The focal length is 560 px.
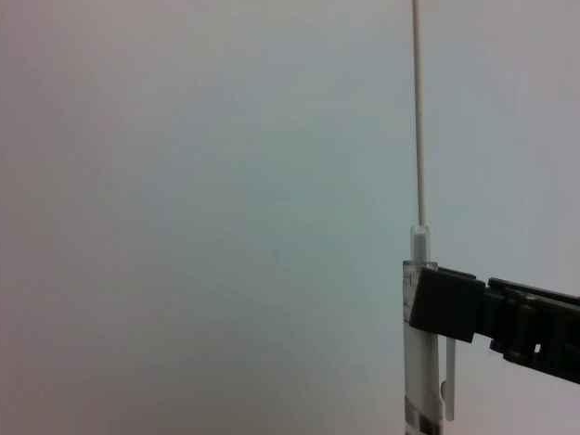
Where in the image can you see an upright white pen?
(422, 369)

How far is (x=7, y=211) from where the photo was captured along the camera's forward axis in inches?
13.88

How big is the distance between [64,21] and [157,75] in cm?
6.9

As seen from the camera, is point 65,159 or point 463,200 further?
point 463,200

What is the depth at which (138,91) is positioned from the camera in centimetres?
40.0

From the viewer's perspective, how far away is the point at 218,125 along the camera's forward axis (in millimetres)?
421

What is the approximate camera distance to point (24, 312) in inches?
13.65

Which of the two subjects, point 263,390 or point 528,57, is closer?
point 263,390

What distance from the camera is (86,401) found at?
353 millimetres

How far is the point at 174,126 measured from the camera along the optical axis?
40.7 centimetres

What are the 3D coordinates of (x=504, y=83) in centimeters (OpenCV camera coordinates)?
(20.9, -13.1, 55.9)

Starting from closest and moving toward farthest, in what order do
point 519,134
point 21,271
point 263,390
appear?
point 21,271 < point 263,390 < point 519,134

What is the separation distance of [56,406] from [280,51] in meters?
0.302

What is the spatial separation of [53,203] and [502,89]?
0.423 m

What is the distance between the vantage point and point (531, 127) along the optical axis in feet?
1.875

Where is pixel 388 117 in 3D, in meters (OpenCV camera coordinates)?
(0.084, -0.086, 0.487)

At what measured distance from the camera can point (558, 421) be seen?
549 millimetres

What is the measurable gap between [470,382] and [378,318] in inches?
4.48
